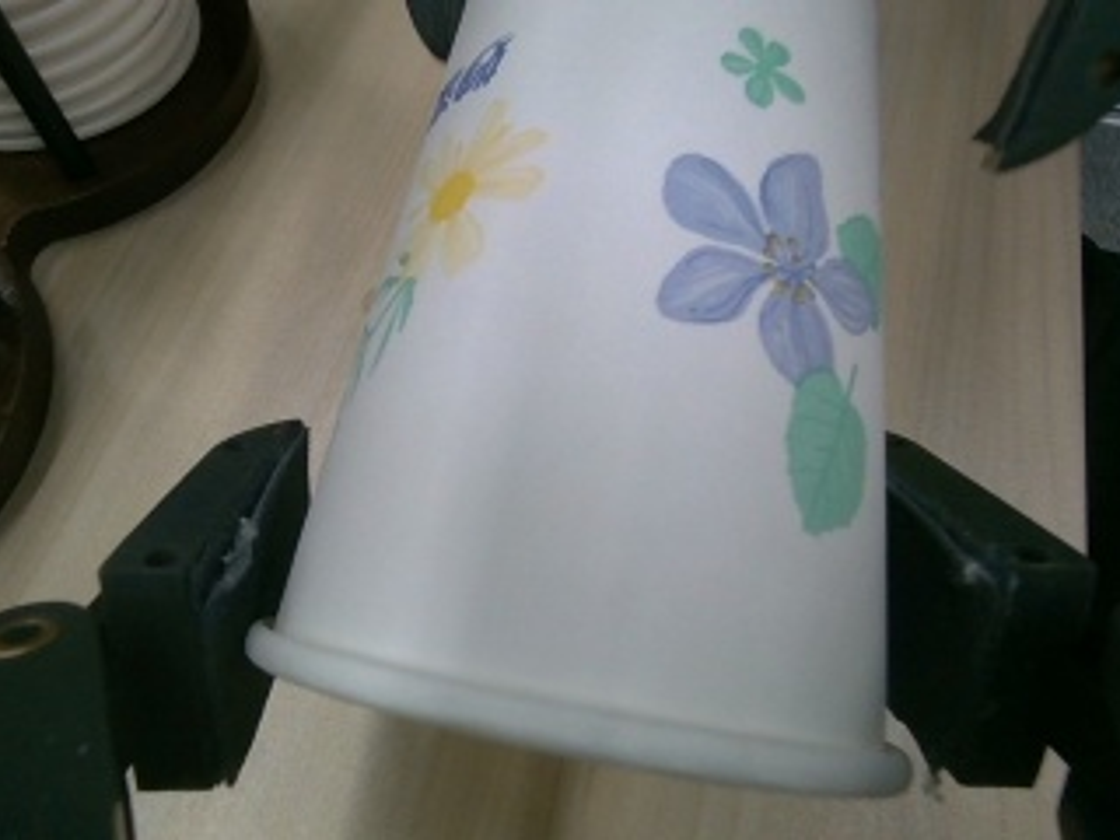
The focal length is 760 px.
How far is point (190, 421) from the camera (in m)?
0.157
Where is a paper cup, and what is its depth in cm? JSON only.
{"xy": [589, 586], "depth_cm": 4.9}
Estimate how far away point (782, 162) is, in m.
0.062
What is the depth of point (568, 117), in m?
0.064
